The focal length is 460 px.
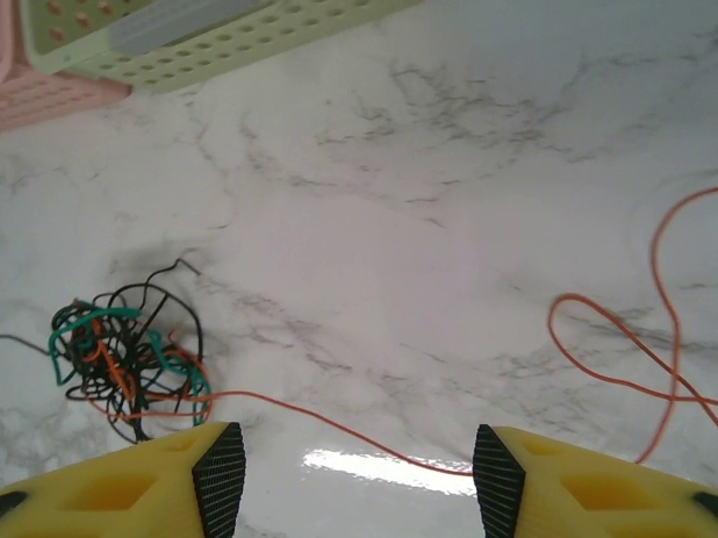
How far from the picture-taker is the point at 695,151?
7.43 inches

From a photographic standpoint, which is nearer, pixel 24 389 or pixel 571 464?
pixel 571 464

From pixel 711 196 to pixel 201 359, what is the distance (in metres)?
0.29

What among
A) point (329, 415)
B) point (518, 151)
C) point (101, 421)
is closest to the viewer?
point (518, 151)

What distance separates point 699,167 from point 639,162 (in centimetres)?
2.2

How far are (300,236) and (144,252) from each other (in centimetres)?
13.0

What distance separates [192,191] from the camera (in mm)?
304

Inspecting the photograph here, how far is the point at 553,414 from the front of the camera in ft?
0.70

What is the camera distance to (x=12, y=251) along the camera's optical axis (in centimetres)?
39.1

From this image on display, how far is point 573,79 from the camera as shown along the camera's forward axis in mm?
207

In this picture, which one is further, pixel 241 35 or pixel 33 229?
pixel 33 229

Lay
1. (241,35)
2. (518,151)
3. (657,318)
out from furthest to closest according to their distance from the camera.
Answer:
(241,35)
(518,151)
(657,318)

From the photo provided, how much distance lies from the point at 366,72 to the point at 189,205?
14.5cm

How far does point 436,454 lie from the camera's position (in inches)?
9.41

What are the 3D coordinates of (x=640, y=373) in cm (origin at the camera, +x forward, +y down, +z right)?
(20.0, 4.6, 12.3)

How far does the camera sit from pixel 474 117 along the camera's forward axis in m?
0.23

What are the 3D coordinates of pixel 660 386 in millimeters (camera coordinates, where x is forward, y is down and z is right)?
(197, 51, 130)

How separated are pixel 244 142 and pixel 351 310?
125 mm

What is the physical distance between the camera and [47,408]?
0.38 m

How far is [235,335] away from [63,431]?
0.20 metres

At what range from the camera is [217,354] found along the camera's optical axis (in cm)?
29.9

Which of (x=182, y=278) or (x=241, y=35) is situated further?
(x=182, y=278)

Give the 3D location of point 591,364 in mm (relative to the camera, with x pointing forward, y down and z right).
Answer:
(207, 43, 106)
